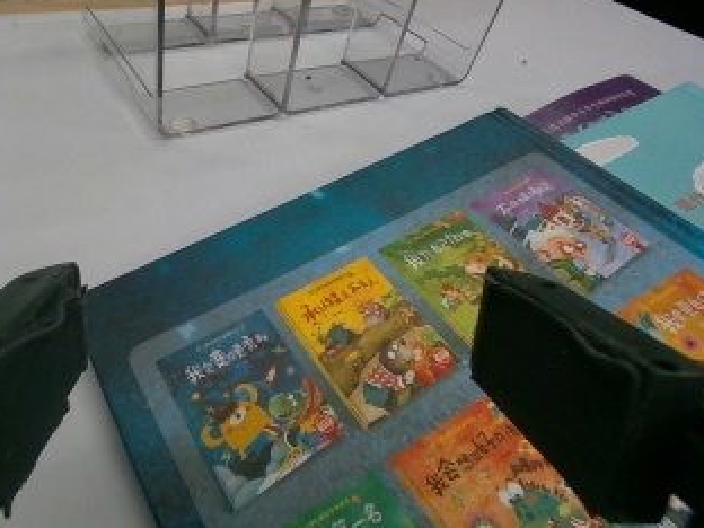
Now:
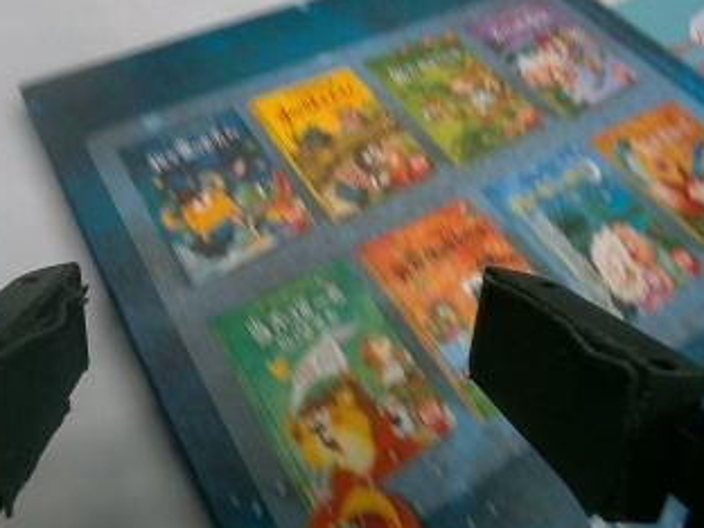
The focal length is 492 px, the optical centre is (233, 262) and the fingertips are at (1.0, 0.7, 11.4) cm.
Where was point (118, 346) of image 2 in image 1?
out of view
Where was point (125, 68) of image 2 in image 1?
[160, 275]
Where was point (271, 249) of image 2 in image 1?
[306, 464]
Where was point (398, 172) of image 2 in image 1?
[423, 369]
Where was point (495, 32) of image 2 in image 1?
[501, 207]
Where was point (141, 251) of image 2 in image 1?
[183, 474]
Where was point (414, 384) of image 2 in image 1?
out of view
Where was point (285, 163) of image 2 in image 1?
[314, 367]
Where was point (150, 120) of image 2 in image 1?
[185, 329]
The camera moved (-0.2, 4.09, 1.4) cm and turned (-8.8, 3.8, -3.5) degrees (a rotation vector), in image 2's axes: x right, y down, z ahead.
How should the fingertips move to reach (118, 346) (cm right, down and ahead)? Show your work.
Same point in image 1: out of view, so can't triangulate
Depth ≈ 12.9 cm
Right of the camera = (x − centre x) × depth / focal length = (118 − 233) × 12.9 / 492 = -3.0 cm
Down from the camera = (y − centre y) × depth / focal length = (346 − 262) × 12.9 / 492 = 2.2 cm
From the fingertips = (right, down, depth) − fingertips = (-3.0, 2.2, 12.9) − (1.0, 0.7, 11.4) = (-4.0, 1.5, 1.5) cm
Between the fingers? no
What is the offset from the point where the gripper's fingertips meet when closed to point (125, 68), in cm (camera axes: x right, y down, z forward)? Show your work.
Same point in image 1: (160, 275)
Lens distortion: small
With the camera's turn undone = (160, 275) rotated by (8.8, -3.8, 3.5) degrees = (127, 193)
Parallax in y = 193 − 68 = 125 px
Pixels from centre = 193 − 262 = -69 px
Depth = (focal length × move down − pixels from centre × move ahead) / parallax = (492 × 4.09 − (-69) × 1.4) / 125 = (2012.28 − (-96.6)) / 125 = 2108.88 / 125 = 16.9 cm
Right of the camera = (x − centre x) × depth / focal length = (125 − 233) × 16.9 / 492 = -3.7 cm
Down from the camera = (y − centre y) × depth / focal length = (68 − 262) × 16.9 / 492 = -6.7 cm
From the fingertips = (right, down, depth) − fingertips = (-3.7, -6.7, 16.9) − (1.0, 0.7, 11.4) = (-4.7, -7.4, 5.5) cm
Between the fingers? no
